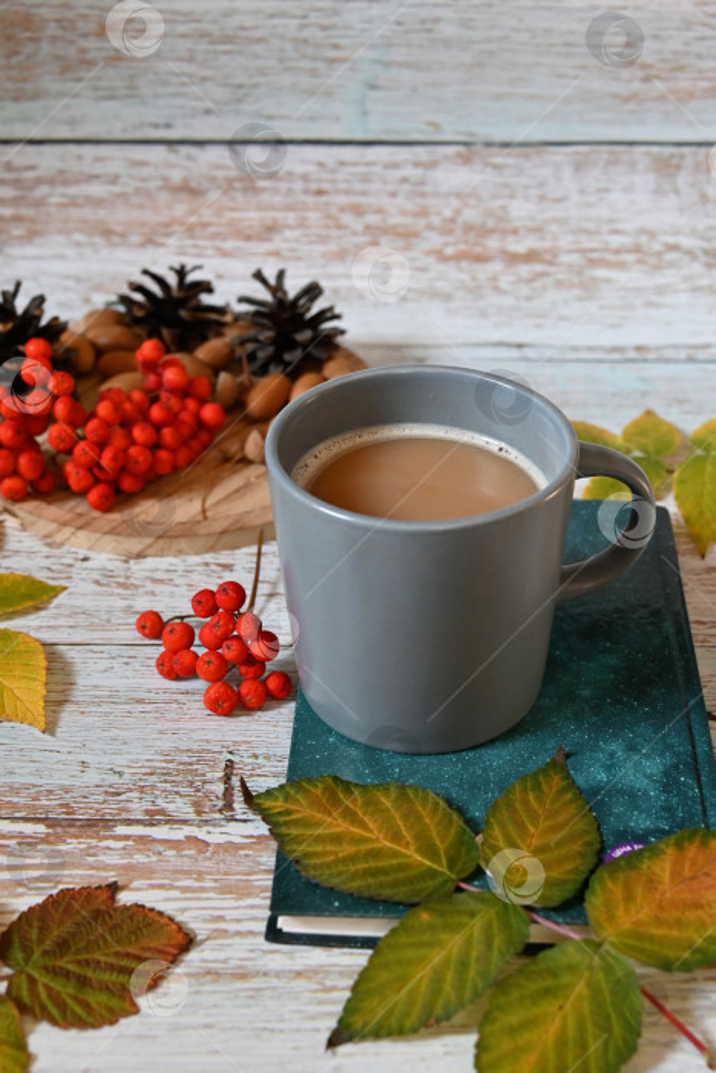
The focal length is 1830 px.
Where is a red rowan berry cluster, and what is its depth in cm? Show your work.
Position in the image: (138, 429)
Edge pixels: (66, 480), (209, 380)
Apparent size = sqrt((209 - 66)**2 + (480 - 380)**2) = 174 px
True size ~ 6.3 cm
Depth = focal length * true size / apparent size = 1830 * 6.3 / 174 = 66.3 cm
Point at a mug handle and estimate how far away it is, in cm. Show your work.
Position in the image: (618, 537)
Edge pixels: (597, 587), (626, 456)
Apparent size = sqrt((626 - 597)**2 + (587 - 456)**2) = 134 px
True size ~ 4.0 cm
Depth = focal length * true size / apparent size = 1830 * 4.0 / 134 = 54.6 cm
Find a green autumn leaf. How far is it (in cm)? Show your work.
Position in the image: (368, 837)
Edge pixels: (249, 803), (476, 862)
Apparent size = sqrt((476 - 249)**2 + (862 - 803)**2) = 235 px
True size ~ 6.3 cm
Depth = focal length * true size / apparent size = 1830 * 6.3 / 235 = 49.1 cm
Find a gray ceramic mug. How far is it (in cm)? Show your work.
Position in the image: (434, 580)
Edge pixels: (382, 745), (489, 374)
Apparent size = sqrt((489 - 382)**2 + (745 - 374)**2) = 386 px
True size ~ 10.7 cm
Depth = focal length * true size / apparent size = 1830 * 10.7 / 386 = 50.7 cm
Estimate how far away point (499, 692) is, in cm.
51.7
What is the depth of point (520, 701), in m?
0.53
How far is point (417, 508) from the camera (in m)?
0.53
